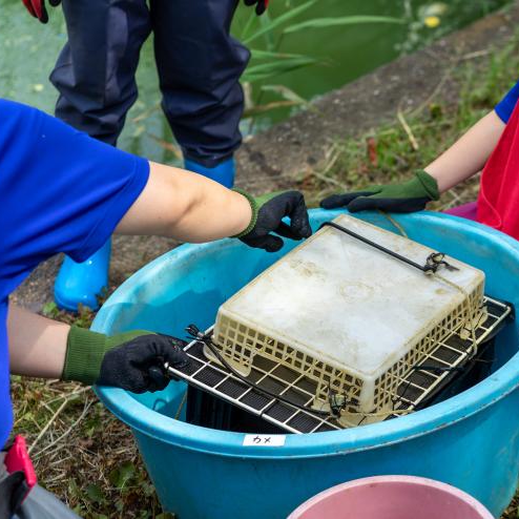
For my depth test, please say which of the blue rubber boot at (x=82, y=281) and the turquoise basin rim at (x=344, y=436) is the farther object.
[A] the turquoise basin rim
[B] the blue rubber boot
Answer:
[B] the blue rubber boot
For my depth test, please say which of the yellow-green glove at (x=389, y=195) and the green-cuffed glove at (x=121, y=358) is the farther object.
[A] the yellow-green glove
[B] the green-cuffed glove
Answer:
[A] the yellow-green glove
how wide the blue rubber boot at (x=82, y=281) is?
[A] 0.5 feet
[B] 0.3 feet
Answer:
[B] 0.3 feet
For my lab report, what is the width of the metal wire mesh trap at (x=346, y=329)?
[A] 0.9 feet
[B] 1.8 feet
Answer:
[A] 0.9 feet
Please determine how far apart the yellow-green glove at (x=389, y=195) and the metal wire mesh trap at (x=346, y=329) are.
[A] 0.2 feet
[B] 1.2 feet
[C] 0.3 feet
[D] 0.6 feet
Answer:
[B] 1.2 feet
